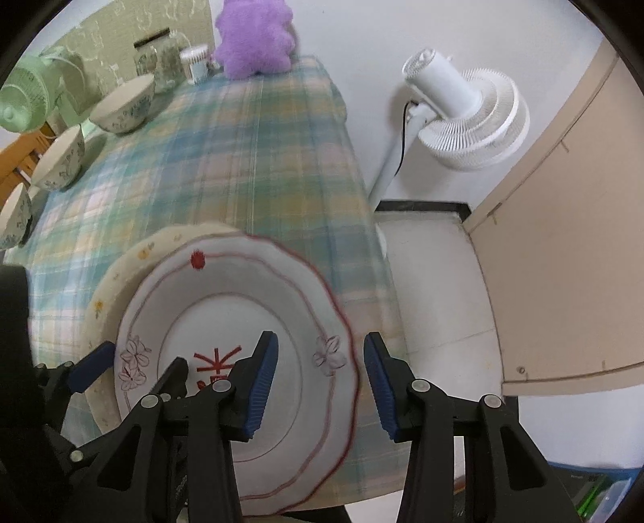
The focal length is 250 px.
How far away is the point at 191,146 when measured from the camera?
25.3cm

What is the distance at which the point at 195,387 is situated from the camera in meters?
0.123

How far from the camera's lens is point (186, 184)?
23.1cm

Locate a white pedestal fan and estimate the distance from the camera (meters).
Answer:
[462, 120], 0.367 meters

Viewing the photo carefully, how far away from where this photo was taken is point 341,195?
23.6 cm

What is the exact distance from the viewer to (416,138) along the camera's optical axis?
1.584 feet

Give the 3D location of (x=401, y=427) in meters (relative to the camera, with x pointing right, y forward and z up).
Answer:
(0.025, 0.063, -0.046)

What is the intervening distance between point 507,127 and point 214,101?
1.642 feet

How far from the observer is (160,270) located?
0.129 metres

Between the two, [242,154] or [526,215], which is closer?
[242,154]

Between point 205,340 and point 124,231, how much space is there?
0.188 meters

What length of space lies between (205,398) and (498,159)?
1.744 feet

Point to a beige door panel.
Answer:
(564,225)

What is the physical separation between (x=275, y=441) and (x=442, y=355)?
98.8 centimetres

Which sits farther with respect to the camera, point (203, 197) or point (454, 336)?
point (454, 336)

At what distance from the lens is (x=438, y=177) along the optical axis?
2.879ft

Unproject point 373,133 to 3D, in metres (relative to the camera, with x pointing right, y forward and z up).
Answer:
(0.161, 0.650, 0.429)

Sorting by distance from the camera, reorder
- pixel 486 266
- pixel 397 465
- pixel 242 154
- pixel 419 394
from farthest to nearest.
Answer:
pixel 486 266 → pixel 242 154 → pixel 397 465 → pixel 419 394

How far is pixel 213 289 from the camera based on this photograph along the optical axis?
0.443 ft
